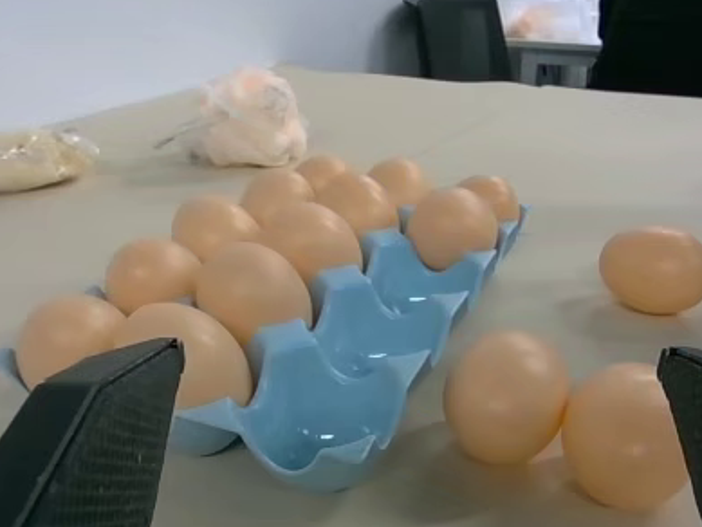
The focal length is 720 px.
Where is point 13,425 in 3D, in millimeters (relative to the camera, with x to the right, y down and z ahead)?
(-34, 16, 71)

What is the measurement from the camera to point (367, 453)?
0.182m

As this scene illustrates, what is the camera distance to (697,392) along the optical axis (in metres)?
0.091

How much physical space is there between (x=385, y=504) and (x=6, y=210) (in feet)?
1.314

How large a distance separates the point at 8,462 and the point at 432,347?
0.635ft

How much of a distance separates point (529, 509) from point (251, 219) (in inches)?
7.62

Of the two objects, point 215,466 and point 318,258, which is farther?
point 318,258

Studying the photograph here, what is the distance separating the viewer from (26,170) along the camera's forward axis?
21.42 inches

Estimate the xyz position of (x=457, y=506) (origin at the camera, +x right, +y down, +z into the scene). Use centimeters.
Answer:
(3.1, 7.2, 20.5)

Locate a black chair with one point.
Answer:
[453,35]

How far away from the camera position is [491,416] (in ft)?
0.677

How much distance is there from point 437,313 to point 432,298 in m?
0.010

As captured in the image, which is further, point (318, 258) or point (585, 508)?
point (318, 258)

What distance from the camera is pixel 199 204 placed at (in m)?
0.337

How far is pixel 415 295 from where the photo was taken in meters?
0.299

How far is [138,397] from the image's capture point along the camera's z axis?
0.279 ft

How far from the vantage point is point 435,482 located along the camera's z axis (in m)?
0.215

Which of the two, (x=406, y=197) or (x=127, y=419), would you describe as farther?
(x=406, y=197)
